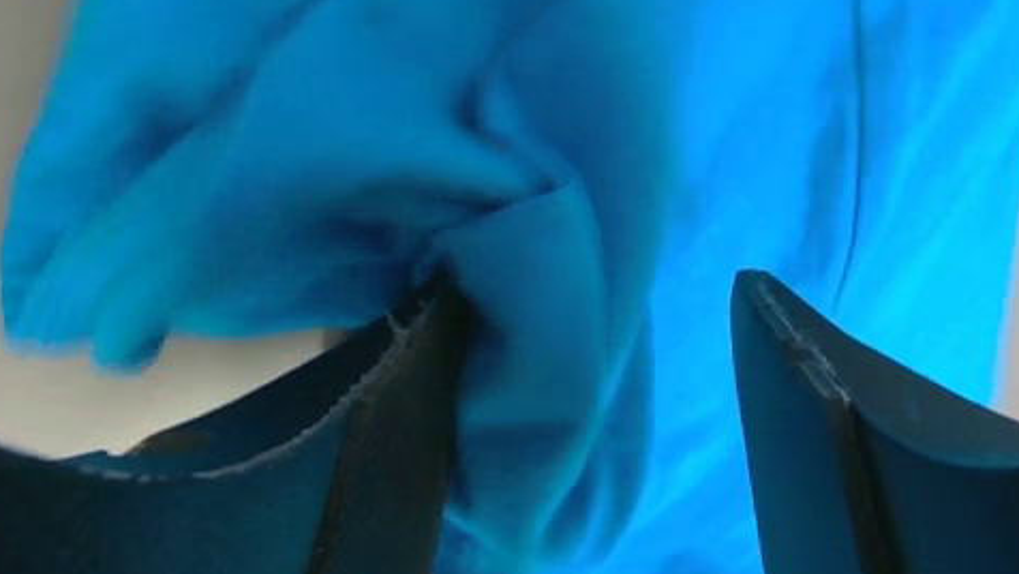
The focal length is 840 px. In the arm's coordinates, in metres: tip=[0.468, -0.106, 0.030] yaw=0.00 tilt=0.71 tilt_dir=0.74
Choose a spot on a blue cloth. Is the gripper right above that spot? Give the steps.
Blue cloth: at (566, 11)
Where the gripper would land: (603, 285)
Gap right in the image ≈ -0.002 m
Gap up in the image ≈ 0.047 m
Image right, in the arm's axes = (cos(yaw), sin(yaw)) = (cos(0.00), sin(0.00)) = (1.000, 0.000)
Image up, in the arm's axes = (-sin(yaw), cos(yaw)) = (0.000, 1.000)
Move = gap right × image right + gap up × image up = -0.002 × (1.000, 0.000) + 0.047 × (0.000, 1.000) = (-0.002, 0.047) m
New position = tip + move = (0.468, -0.106) + (-0.002, 0.047) = (0.466, -0.059) m
Distance to move = √((-0.002)² + 0.047²) = 0.047 m
Lined up (within 0.02 m)? 0.047 ≥ 0.02, so no
